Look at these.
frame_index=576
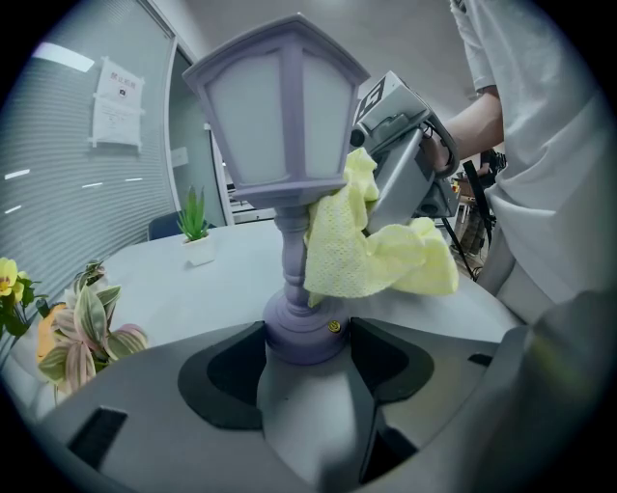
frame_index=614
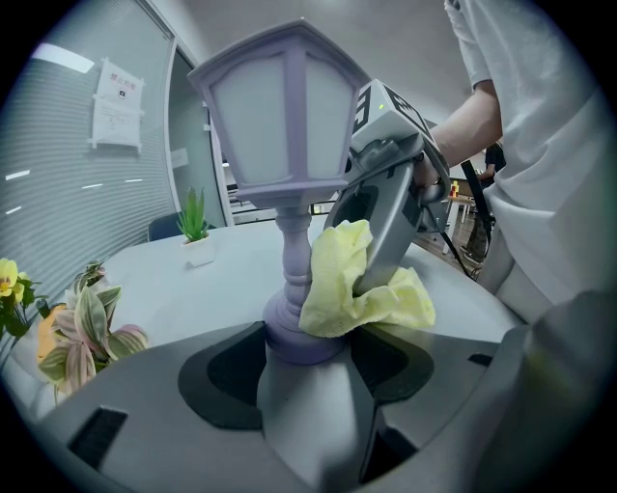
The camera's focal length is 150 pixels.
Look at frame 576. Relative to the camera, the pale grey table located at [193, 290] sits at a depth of 16.3 cm.
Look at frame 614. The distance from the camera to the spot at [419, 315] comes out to 7.2 cm.
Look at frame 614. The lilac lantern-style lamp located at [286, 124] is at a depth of 3.8 cm.
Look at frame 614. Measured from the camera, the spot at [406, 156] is 8.4 cm away.
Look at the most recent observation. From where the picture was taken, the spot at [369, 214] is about 9.6 cm away.
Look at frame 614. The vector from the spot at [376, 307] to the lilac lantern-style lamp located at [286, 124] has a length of 9.2 cm.
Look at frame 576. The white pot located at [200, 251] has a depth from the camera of 21.8 cm.
